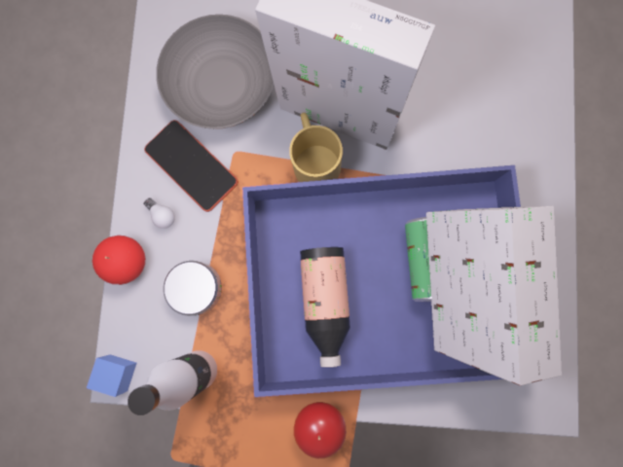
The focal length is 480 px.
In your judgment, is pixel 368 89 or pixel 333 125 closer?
pixel 368 89

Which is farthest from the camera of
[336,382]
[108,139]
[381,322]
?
[108,139]

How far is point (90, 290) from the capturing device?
1.550 meters

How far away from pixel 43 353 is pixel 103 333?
0.949 meters

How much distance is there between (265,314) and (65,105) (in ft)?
4.250

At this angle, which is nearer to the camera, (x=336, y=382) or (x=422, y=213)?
(x=336, y=382)

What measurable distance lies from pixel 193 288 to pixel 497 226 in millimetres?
444

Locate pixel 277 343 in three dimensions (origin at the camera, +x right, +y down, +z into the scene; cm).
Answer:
(-5.2, 17.2, 75.0)

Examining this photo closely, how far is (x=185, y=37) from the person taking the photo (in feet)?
2.605

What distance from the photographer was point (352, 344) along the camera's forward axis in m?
0.746

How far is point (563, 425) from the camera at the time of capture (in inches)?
28.46

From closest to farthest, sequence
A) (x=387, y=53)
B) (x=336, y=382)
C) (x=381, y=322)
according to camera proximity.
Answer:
(x=387, y=53) < (x=336, y=382) < (x=381, y=322)

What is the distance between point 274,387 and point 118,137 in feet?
4.020

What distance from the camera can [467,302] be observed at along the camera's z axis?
60.5cm

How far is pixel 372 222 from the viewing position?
0.771 m

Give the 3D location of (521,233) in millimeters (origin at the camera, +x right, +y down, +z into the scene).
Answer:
(230, 1, 529)

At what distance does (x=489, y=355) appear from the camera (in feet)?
1.891

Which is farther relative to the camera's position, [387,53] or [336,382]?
[336,382]

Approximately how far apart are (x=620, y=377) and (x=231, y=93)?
141.7 centimetres

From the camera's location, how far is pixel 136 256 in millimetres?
728

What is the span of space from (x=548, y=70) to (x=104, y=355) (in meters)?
0.857

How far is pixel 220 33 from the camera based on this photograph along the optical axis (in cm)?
80.4

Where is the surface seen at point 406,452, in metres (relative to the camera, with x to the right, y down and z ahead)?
(0.285, 0.660, 1.449)
